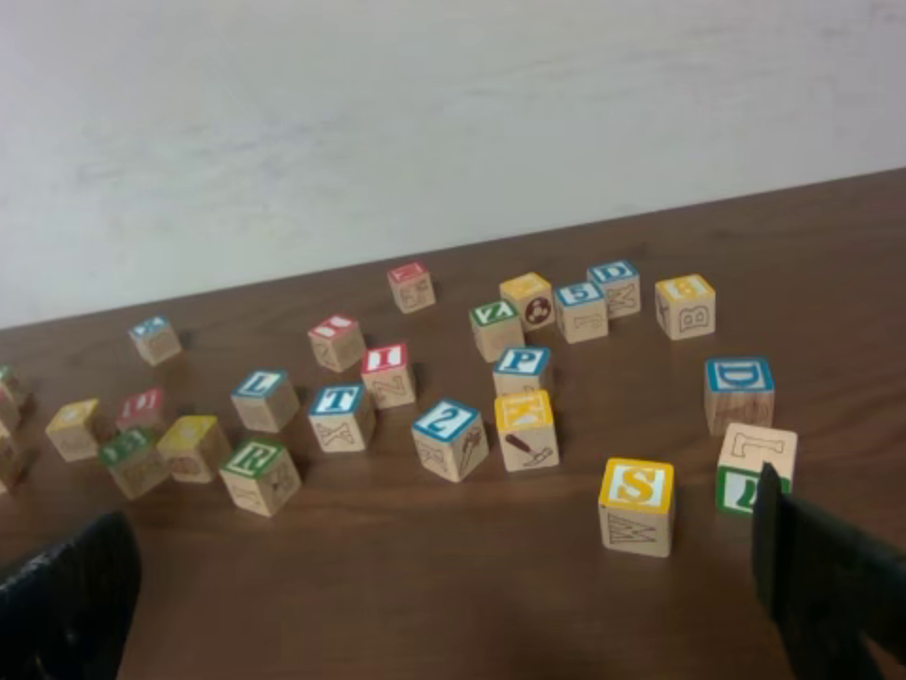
the block located at (638, 480) left-right relation to gripper ... Right
jaw tip to the red-faced cube located at (387, 374) distance ... 12.2 inches
axial distance tip to the block located at (638, 480) ... 6.1 inches
